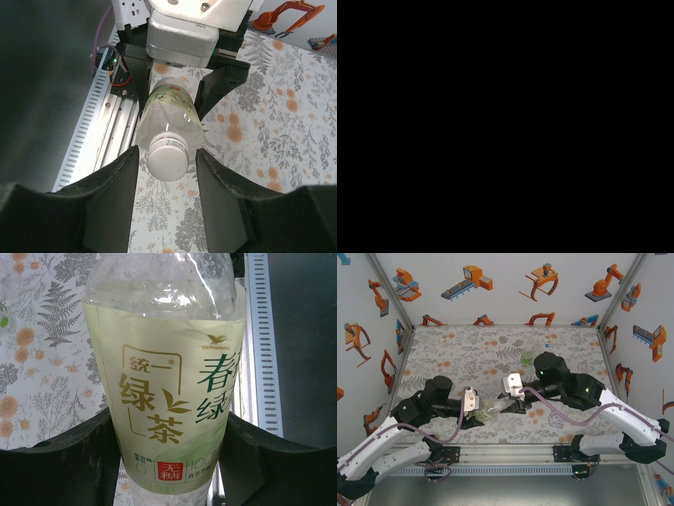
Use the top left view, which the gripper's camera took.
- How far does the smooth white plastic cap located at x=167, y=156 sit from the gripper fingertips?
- About 0.7 centimeters from the smooth white plastic cap located at x=167, y=156.
